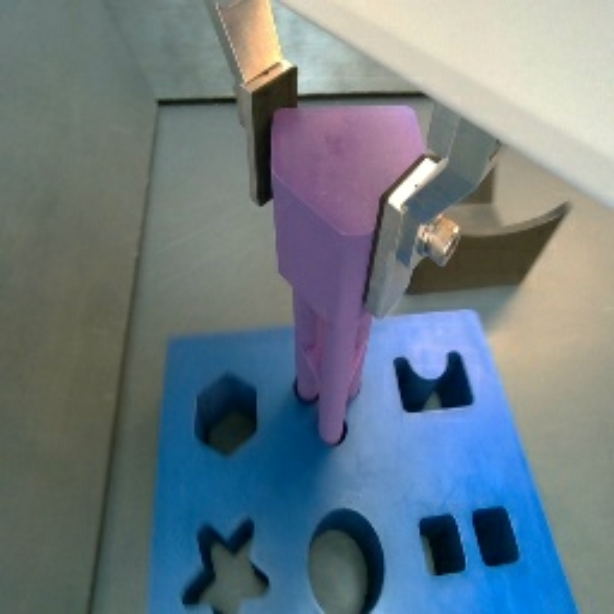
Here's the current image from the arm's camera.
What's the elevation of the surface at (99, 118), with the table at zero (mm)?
around 56 mm
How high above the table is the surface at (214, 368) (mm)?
around 50 mm
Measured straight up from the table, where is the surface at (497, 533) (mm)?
around 35 mm
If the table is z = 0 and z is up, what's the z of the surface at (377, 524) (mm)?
around 51 mm
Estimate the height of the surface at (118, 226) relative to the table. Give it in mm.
around 22 mm
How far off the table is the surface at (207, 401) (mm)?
around 37 mm
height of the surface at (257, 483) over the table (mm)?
around 50 mm
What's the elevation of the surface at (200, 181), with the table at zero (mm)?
around 0 mm
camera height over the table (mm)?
around 281 mm
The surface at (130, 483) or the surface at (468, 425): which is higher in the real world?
the surface at (468, 425)
